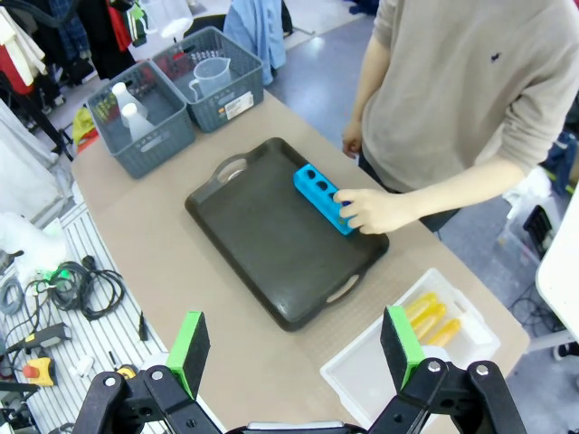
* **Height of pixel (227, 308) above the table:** 0.0 cm
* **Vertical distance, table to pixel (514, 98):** 31.5 cm
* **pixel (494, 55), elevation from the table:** 37.1 cm
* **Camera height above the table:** 65.1 cm
